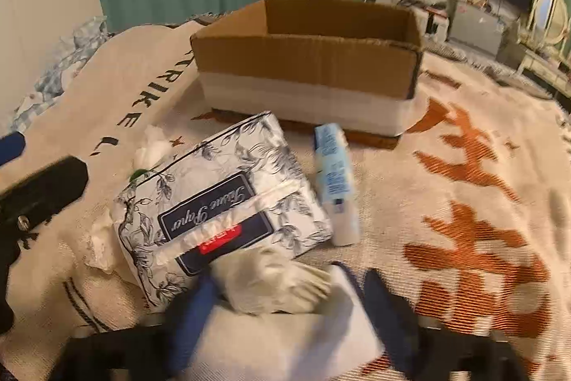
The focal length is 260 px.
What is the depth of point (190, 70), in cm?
36.9
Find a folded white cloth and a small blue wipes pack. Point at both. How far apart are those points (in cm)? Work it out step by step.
Folded white cloth: at (283, 356), depth ≈ 9.3 cm
Small blue wipes pack: at (335, 190), depth ≈ 13.7 cm
Gap across the image ≈ 7.6 cm
Depth gap = 13.7 - 9.3 = 4.4 cm
Straight-line distance = sqrt(gap across the image^2 + depth gap^2) = sqrt(7.6^2 + 4.4^2) = 8.8 cm
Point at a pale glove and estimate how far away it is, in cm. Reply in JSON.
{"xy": [275, 285], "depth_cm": 9.8}
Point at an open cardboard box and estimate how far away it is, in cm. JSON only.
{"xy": [308, 69], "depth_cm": 19.0}
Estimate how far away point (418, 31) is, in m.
0.183
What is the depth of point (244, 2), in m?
1.405
